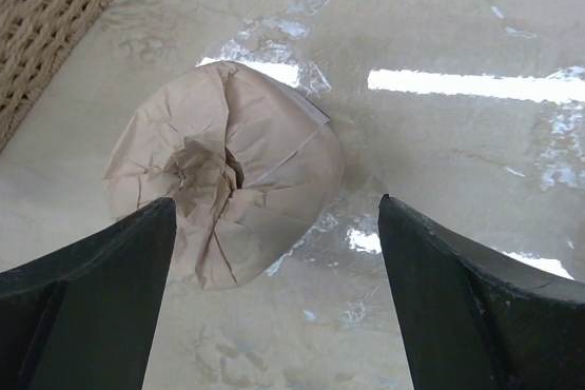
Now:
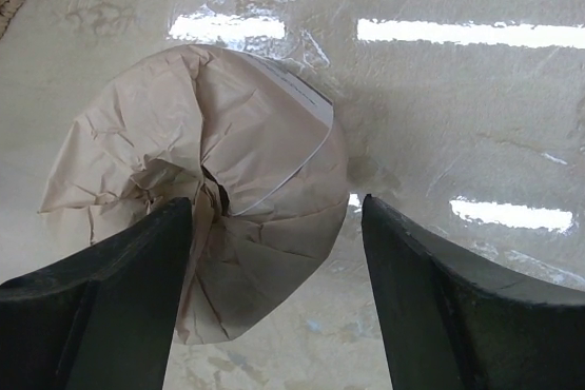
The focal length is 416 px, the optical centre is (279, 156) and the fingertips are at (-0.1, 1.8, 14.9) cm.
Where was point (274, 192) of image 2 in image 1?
[277, 168]
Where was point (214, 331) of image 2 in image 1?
[225, 277]
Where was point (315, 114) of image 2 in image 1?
[311, 115]
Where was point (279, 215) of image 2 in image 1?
[279, 185]
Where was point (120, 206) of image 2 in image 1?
[162, 177]
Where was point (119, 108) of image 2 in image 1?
[168, 103]
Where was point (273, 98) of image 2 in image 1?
[280, 100]
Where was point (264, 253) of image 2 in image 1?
[265, 215]
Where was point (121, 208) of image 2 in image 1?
[163, 178]
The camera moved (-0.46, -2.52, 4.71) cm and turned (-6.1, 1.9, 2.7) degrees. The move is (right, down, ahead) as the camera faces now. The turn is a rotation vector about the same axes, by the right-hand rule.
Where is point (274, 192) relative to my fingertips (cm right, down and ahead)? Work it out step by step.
Match in image 1: (277, 168)
Lens distortion: small
Corrected for the turn = (277, 168) rotated by (6.1, -1.9, -2.7) degrees = (263, 124)
Shift in y = 124 - 192 = -68 px
Pixels from centre = 124 - 156 = -32 px
Depth = (focal length × move down - pixels from centre × move ahead) / shift = (416 × (-2.52) - (-32) × 4.71) / (-68) = (-1048.32 - (-150.72)) / (-68) = -897.6 / (-68) = 13.2 cm
Right of the camera = (x - centre x) × depth / focal length = (274 - 279) × 13.2 / 416 = -0.2 cm
Down from the camera = (y - centre y) × depth / focal length = (192 - 156) × 13.2 / 416 = 1.1 cm
From the fingertips = (right, down, depth) - fingertips = (-0.2, 1.1, 13.2) - (-0.1, 1.8, 14.9) = (-0.1, -0.7, -1.7) cm
Between the fingers? maybe
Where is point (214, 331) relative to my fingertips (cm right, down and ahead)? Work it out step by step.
Match in image 1: (225, 277)
Lens distortion: small
Corrected for the turn = (225, 277) rotated by (6.1, -1.9, -2.7) degrees = (217, 233)
Shift in y = 233 - 331 = -98 px
Pixels from centre = 233 - 156 = 77 px
Depth = (focal length × move down - pixels from centre × move ahead) / shift = (416 × (-2.52) - 77 × 4.71) / (-98) = (-1048.32 - 362.67) / (-98) = -1410.99 / (-98) = 14.4 cm
Right of the camera = (x - centre x) × depth / focal length = (214 - 279) × 14.4 / 416 = -2.2 cm
Down from the camera = (y - centre y) × depth / focal length = (331 - 156) × 14.4 / 416 = 6.1 cm
From the fingertips = (right, down, depth) - fingertips = (-2.2, 6.1, 14.4) - (-0.1, 1.8, 14.9) = (-2.1, 4.3, -0.5) cm
Between the fingers? no
